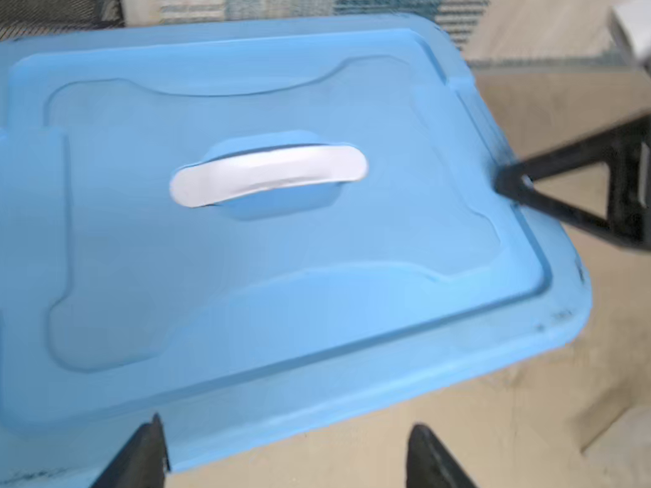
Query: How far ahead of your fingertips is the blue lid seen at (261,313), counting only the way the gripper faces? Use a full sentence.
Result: The approach-axis offset between the TCP and the blue lid is 99 mm.
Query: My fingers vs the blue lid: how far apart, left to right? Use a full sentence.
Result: Compared with the fingertips, the blue lid sits off to the side by 10 mm left.
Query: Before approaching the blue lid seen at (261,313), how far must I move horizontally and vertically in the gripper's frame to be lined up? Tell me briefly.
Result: You'd move 10 mm left and 46 mm down.
